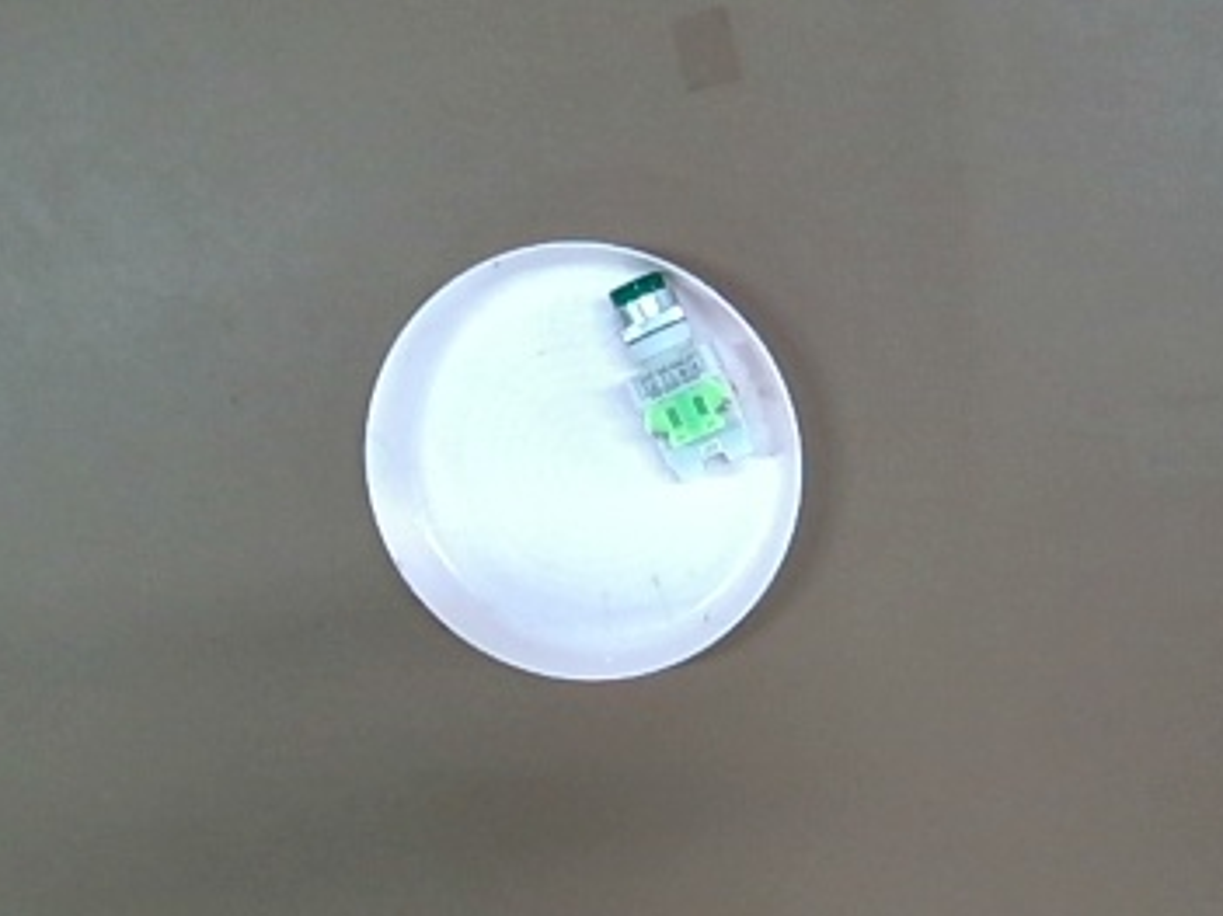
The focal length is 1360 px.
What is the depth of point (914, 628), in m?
0.589
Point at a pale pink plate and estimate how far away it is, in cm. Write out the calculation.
Location: (527, 520)
Opposite edges: (425, 303), (740, 618)
Span in the image = sqrt((740 - 425)^2 + (618 - 303)^2) = 445 px
True span ≈ 18.7 cm
Distance = focal length * true span / span in the image = 1360 * 18.7 / 445 = 57.2 cm
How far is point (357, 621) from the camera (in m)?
0.605
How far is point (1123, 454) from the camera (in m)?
0.569
